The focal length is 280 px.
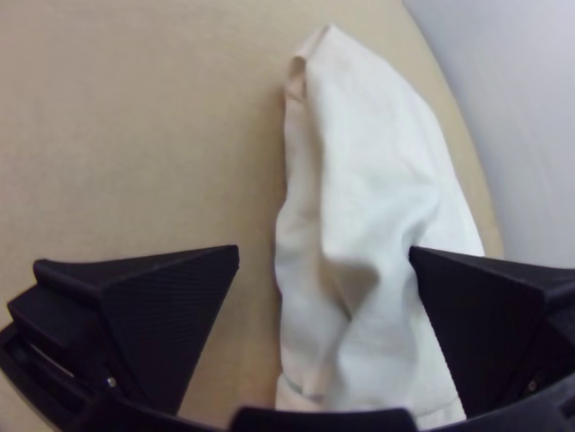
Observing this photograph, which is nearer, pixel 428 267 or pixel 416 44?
pixel 428 267

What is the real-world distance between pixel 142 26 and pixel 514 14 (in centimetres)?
57.2

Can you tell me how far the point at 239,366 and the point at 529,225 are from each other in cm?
45.8

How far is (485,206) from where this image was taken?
332 mm

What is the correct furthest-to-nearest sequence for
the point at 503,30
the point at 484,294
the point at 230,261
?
the point at 503,30 → the point at 230,261 → the point at 484,294

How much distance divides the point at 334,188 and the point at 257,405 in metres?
0.126

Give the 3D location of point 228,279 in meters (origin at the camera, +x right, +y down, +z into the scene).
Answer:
(-0.024, 0.025, 0.105)

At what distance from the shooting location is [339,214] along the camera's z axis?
9.3cm

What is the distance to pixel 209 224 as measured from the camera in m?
0.145

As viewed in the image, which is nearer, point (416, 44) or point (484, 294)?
point (484, 294)

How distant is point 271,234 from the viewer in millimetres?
161

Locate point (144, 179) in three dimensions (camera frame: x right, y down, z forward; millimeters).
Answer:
(-77, -17, 132)

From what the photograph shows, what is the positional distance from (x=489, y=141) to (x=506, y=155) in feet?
0.140

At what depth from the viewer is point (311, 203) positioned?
0.379 feet

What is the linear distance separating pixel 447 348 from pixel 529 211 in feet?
1.382

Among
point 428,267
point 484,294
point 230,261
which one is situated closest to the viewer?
point 484,294

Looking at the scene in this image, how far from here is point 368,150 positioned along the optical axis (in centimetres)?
10.5

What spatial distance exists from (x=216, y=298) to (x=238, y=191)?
76 mm

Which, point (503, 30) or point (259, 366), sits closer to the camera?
point (259, 366)

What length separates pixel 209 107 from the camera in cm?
16.0

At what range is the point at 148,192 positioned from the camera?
132mm

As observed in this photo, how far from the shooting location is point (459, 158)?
32.3 cm

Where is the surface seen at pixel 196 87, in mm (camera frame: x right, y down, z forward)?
(-62, -81, 158)
